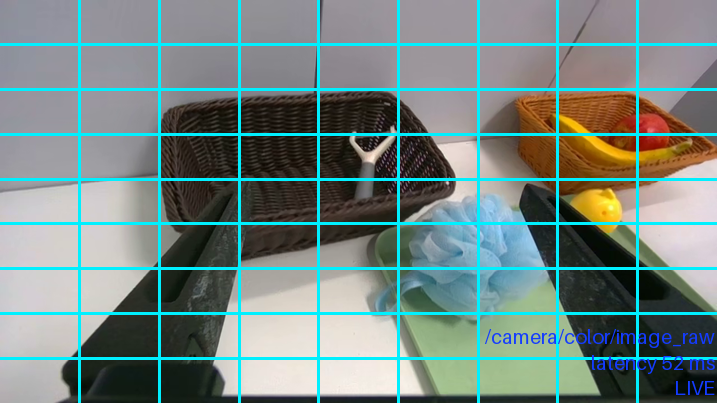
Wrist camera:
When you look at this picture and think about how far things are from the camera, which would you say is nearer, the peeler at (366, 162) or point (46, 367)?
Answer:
Point (46, 367)
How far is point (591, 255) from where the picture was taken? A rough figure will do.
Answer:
Approx. 87 millimetres
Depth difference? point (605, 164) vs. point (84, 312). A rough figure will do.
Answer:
Approx. 260 millimetres
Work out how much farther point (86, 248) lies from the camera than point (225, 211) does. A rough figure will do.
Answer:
Approx. 287 millimetres
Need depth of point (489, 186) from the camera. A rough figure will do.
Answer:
Approx. 557 millimetres
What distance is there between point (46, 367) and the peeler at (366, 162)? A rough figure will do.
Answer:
Approx. 374 millimetres
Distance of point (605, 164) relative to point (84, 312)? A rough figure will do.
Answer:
Approx. 745 millimetres
